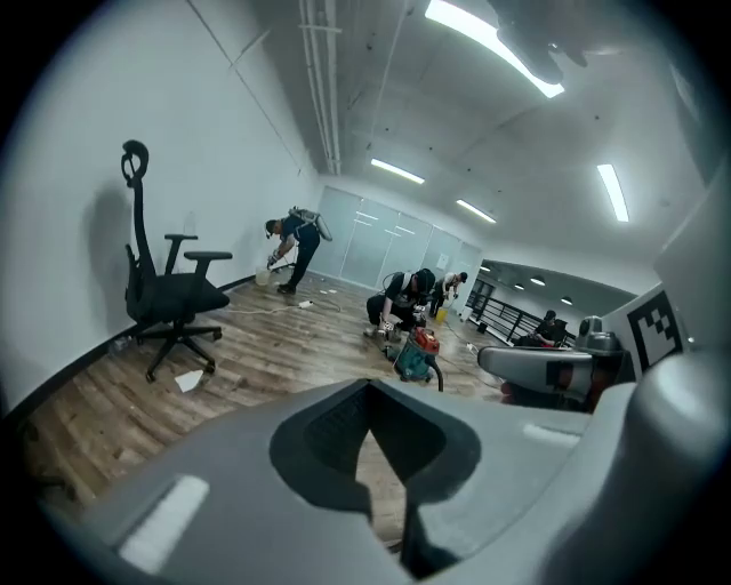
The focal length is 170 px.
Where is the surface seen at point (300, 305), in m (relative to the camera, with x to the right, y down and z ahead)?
(-0.881, 0.138, 2.153)

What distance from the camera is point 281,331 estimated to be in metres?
1.495

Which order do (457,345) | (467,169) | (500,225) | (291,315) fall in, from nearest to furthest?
1. (291,315)
2. (457,345)
3. (467,169)
4. (500,225)

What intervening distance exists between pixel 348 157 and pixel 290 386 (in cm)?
528.0

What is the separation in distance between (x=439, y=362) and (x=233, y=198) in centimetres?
300.7

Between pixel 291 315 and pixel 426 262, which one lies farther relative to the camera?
pixel 426 262

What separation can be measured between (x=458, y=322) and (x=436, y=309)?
2.878ft

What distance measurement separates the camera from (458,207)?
451.3 centimetres

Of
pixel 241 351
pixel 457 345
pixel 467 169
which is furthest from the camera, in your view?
pixel 467 169

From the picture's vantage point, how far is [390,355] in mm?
1676

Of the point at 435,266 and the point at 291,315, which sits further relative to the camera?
the point at 435,266

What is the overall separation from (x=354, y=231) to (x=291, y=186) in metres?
2.066

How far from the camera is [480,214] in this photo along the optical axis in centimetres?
355.6

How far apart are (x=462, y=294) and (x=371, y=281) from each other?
306.8 cm

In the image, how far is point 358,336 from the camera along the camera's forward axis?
6.366ft

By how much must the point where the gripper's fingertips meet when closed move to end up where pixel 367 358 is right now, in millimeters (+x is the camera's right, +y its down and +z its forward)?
(-22, 546, 1465)

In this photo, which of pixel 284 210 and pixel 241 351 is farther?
pixel 284 210

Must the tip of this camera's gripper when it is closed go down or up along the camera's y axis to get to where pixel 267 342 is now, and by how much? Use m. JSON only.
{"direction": "down", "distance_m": 0.339}

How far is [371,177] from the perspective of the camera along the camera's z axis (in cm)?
416.0

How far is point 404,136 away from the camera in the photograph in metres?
2.877

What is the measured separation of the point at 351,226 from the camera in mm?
4460

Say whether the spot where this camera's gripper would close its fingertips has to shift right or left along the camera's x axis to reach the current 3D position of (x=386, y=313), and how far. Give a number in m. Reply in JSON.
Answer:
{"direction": "right", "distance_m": 0.190}

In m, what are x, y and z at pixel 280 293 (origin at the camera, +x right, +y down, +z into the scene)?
(-1.292, -0.029, 2.359)

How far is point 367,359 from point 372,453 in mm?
874

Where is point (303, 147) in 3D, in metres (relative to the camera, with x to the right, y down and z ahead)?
(-1.203, -2.714, 2.487)

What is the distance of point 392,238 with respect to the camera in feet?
15.252

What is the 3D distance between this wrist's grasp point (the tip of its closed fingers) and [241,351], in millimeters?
1386
